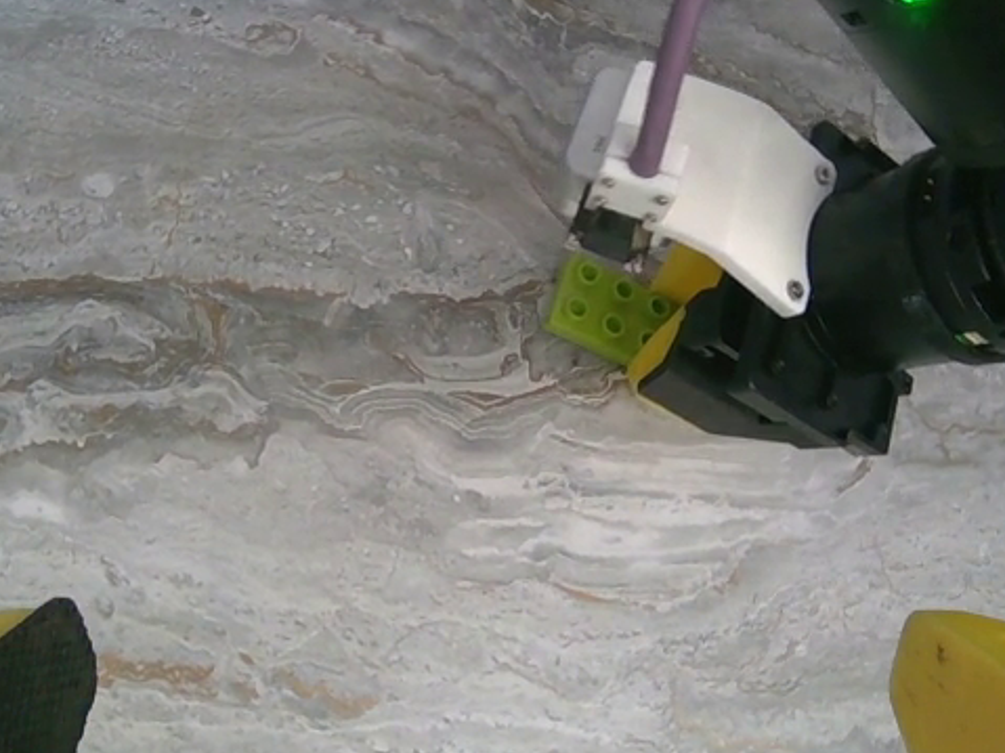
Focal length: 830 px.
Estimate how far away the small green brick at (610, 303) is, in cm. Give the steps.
True size: about 3.4 cm
Edge pixels: (588, 349), (625, 275)
Size in the image = sqrt((625 - 588)^2 + (349 - 275)^2) = 83 px
Distance from the camera = focal length * true size / size in the image = 830 * 3.4 / 83 = 34.0 cm
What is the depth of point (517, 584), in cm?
29.7
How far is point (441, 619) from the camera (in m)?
0.286
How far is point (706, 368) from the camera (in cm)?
26.5
